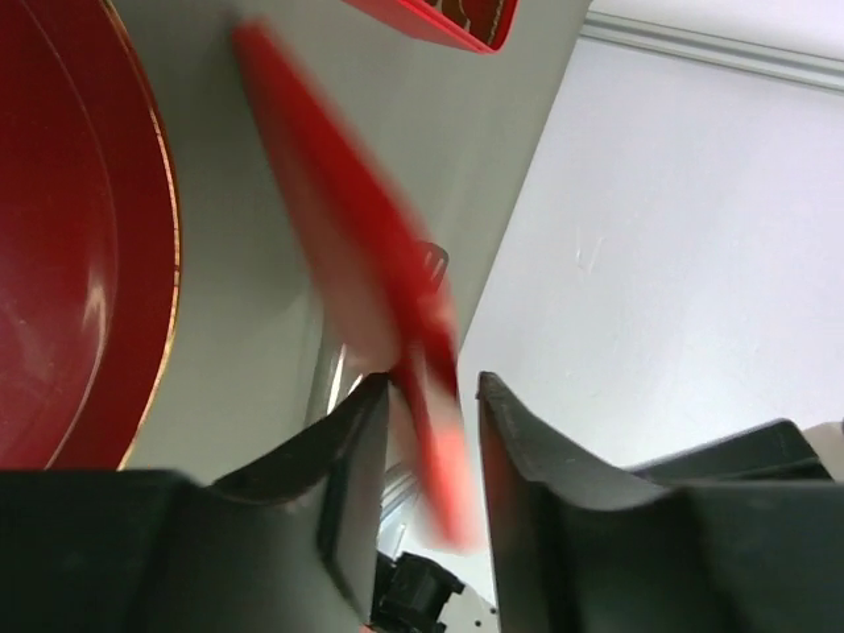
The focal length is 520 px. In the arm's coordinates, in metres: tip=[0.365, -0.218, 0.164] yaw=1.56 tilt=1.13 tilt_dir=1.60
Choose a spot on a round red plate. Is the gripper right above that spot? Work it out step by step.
Round red plate: pixel (89, 227)
Spot straight below the gripper: (432, 383)
Error right in the image ≈ 0.004 m
Error up in the image ≈ 0.008 m
Image right, in the arm's axes = (cos(yaw), sin(yaw)) = (cos(1.56), sin(1.56)) = (0.011, 1.000)
Image up, in the arm's axes = (-sin(yaw), cos(yaw)) = (-1.000, 0.011)
Move = error right · image right + error up · image up = 0.004 · (0.011, 1.000) + 0.008 · (-1.000, 0.011) = (-0.008, 0.004) m
Goal = tip + move = (0.365, -0.218) + (-0.008, 0.004) = (0.357, -0.214) m
Distance to move = √((-0.008)² + 0.004²) = 0.009 m
Lined up (within 0.02 m)? 0.009 < 0.02, so yes
